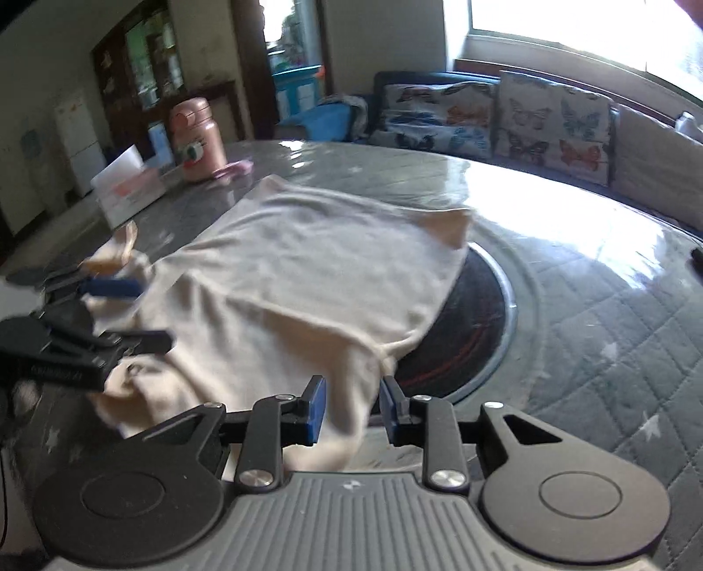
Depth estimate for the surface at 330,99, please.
About 160.3cm

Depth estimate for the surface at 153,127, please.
About 327.2cm

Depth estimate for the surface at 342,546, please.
About 4.0cm

